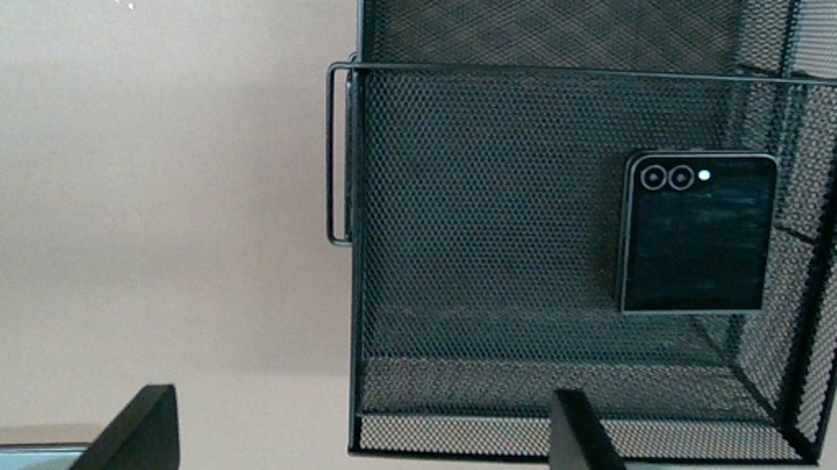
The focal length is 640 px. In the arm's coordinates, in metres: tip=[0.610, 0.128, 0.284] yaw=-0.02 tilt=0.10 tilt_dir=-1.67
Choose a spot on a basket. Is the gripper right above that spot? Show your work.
Basket: pixel (588, 254)
Where the gripper would land: (389, 225)
Offset right in the image ≈ 0.101 m
Offset up in the image ≈ -0.016 m
Image right, in the arm's axes = (cos(yaw), sin(yaw)) = (cos(-0.02), sin(-0.02)) = (1.000, -0.020)
Image up, in the arm's axes = (-sin(yaw), cos(yaw)) = (0.020, 1.000)
Move = offset right · image right + offset up · image up = 0.101 · (1.000, -0.020) + (-0.016) · (0.020, 1.000) = (0.101, -0.018) m
Goal = tip + move = (0.610, 0.128) + (0.101, -0.018) = (0.711, 0.110) m
Distance to move = √(0.101² + (-0.018)²) = 0.103 m
Lined up (within 0.02 m)? 0.103 ≥ 0.02, so no
